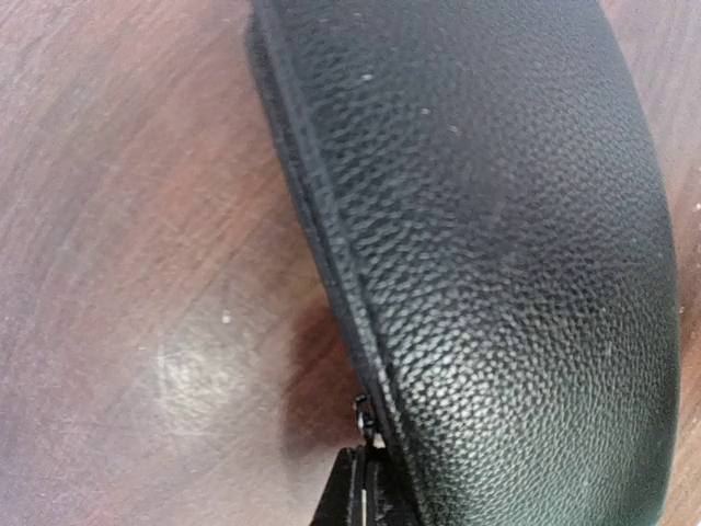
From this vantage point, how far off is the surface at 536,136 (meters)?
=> approx. 0.086 m
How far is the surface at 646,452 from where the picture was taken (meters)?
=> approx. 0.098 m
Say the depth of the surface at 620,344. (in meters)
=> approx. 0.091 m
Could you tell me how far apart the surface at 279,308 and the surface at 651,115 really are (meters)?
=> approx. 0.154 m
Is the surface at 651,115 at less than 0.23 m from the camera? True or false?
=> true
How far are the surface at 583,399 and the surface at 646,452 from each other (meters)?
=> approx. 0.053 m
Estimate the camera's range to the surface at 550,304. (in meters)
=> approx. 0.086 m
